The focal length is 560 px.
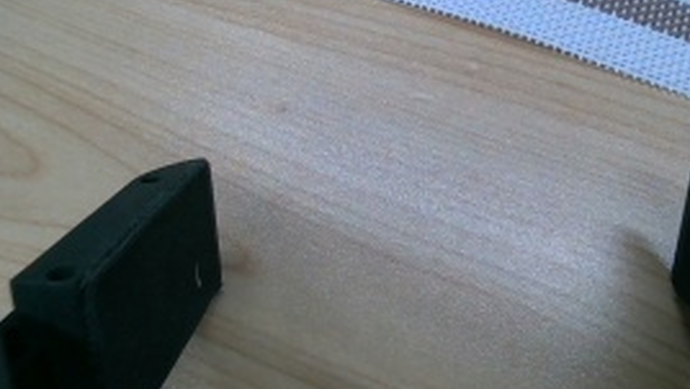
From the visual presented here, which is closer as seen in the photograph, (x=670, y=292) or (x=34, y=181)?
(x=670, y=292)

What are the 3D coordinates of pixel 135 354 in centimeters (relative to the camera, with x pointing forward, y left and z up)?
(6.8, 2.4, -1.8)

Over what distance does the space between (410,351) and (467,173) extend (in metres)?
0.036

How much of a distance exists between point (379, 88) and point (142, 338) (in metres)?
0.071

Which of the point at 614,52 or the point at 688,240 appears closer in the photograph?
the point at 688,240

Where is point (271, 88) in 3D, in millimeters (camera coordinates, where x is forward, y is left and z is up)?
(122, 16, 23)

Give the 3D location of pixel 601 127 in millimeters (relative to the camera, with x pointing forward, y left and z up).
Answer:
(111, -53, 14)

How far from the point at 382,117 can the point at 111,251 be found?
0.066 metres

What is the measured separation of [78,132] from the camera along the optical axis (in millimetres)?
121

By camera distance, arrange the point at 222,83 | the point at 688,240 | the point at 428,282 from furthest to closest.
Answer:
1. the point at 222,83
2. the point at 428,282
3. the point at 688,240

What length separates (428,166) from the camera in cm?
11.1

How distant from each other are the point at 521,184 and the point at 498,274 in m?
0.019

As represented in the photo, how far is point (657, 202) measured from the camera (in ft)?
0.341

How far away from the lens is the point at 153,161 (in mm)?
117

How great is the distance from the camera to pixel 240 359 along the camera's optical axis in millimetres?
100

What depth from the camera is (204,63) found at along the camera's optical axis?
4.96 inches

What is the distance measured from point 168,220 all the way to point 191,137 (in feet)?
0.156

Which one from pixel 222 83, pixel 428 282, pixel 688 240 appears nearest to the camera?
pixel 688 240

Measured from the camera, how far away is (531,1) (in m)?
0.126

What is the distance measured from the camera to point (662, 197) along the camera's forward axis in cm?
10.4

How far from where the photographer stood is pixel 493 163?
0.110 m

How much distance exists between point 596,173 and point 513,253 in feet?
0.080
